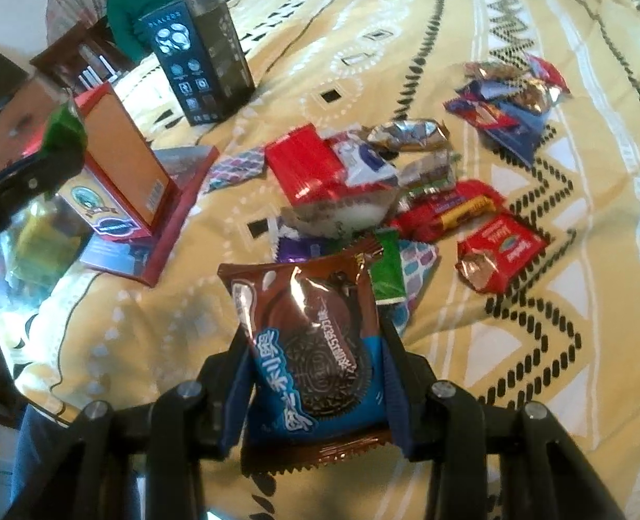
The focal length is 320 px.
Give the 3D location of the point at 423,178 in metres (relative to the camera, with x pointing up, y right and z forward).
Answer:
(0.055, 0.070, 0.205)

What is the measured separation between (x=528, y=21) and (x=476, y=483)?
24.04 inches

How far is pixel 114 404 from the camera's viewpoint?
0.208m

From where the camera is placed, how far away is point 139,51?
1224 millimetres

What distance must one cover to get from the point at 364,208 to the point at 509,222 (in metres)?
0.102

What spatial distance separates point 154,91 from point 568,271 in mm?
766

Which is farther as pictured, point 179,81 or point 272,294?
point 179,81

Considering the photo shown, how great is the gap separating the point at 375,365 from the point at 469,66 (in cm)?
34.1

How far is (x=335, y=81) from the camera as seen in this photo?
1.168ft

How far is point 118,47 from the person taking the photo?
3.887 feet

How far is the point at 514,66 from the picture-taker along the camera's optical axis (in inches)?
11.32

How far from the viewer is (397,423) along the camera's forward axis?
0.262ft

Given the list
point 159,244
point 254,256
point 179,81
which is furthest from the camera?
point 179,81

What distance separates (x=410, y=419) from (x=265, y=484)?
133mm

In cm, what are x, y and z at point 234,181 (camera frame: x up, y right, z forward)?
(7.8, -8.5, 30.2)

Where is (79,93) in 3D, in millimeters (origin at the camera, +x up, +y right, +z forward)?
(898, -1303, 1191)

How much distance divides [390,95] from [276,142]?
0.452 ft

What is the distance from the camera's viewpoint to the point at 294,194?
264 mm

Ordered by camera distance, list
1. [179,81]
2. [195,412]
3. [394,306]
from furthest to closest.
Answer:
[179,81] → [394,306] → [195,412]

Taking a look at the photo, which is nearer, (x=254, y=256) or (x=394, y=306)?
(x=394, y=306)

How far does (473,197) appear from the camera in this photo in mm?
201

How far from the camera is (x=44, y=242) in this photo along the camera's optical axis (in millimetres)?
257

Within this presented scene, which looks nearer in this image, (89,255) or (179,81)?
(89,255)
